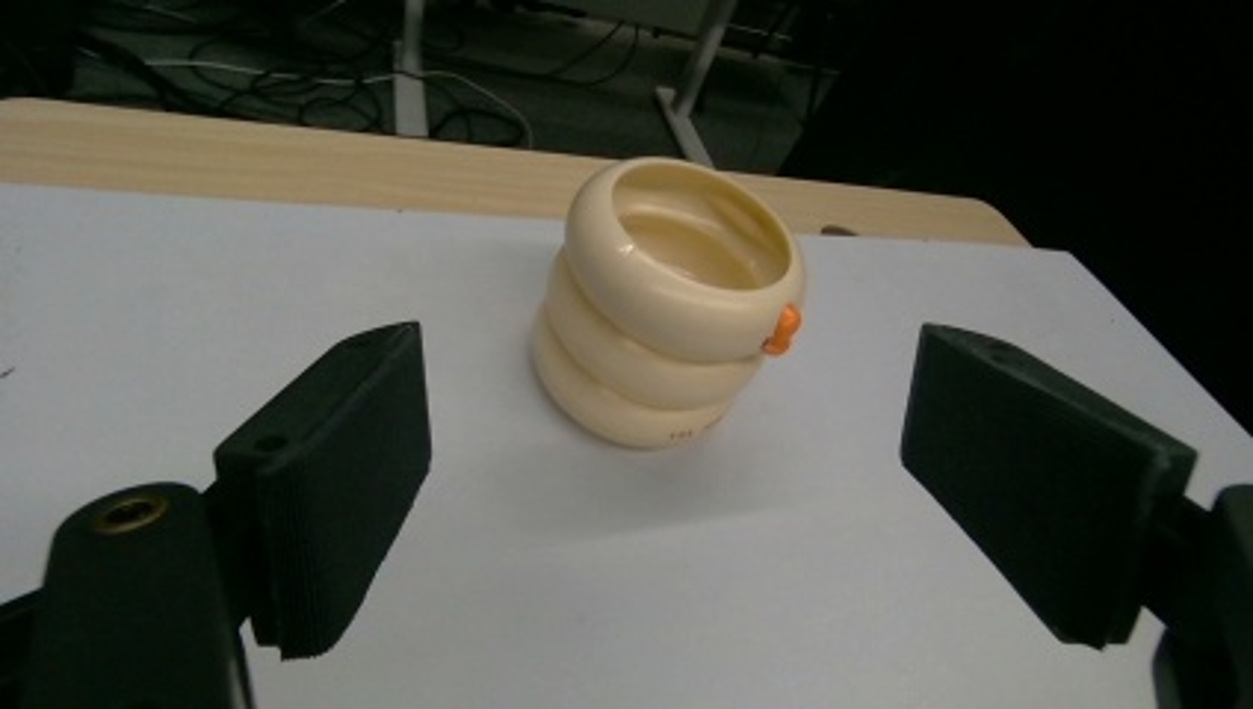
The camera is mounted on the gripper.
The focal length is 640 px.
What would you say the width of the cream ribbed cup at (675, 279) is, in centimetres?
10.0cm

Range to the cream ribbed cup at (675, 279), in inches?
9.0in

